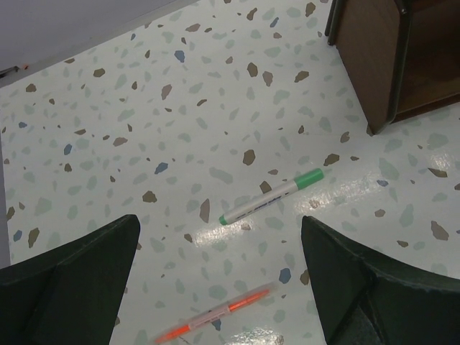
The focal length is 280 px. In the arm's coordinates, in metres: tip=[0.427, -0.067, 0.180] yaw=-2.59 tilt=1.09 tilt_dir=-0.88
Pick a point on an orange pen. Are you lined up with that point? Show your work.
Orange pen: pixel (251, 297)
Going straight down, the gripper lands at: (261, 230)
Offset right in the picture ≈ -0.011 m
Offset up in the picture ≈ -0.070 m
Picture right, in the arm's axes = (cos(yaw), sin(yaw)) = (cos(-2.59), sin(-2.59)) = (-0.852, -0.524)
Picture up, in the arm's axes = (-sin(yaw), cos(yaw)) = (0.524, -0.852)
Move = offset right × picture right + offset up × picture up = -0.011 × (-0.852, -0.524) + (-0.070) × (0.524, -0.852) = (-0.027, 0.065) m
Goal = tip + move = (0.427, -0.067) + (-0.027, 0.065) = (0.400, -0.002) m
Distance to move = √((-0.027)² + 0.065²) = 0.070 m
Lined up (within 0.02 m)? 0.070 ≥ 0.02, so no
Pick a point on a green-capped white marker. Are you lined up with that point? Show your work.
Green-capped white marker: pixel (300, 182)
Going straight down, the gripper lands at: (261, 230)
Offset right in the picture ≈ 0.044 m
Offset up in the picture ≈ 0.049 m
Picture right, in the arm's axes = (cos(yaw), sin(yaw)) = (cos(-2.59), sin(-2.59)) = (-0.852, -0.524)
Picture up, in the arm's axes = (-sin(yaw), cos(yaw)) = (0.524, -0.852)
Move = offset right × picture right + offset up × picture up = 0.044 × (-0.852, -0.524) + 0.049 × (0.524, -0.852) = (-0.012, -0.065) m
Goal = tip + move = (0.427, -0.067) + (-0.012, -0.065) = (0.415, -0.132) m
Distance to move = √((-0.012)² + (-0.065)²) = 0.066 m
Lined up (within 0.02 m)? 0.066 ≥ 0.02, so no
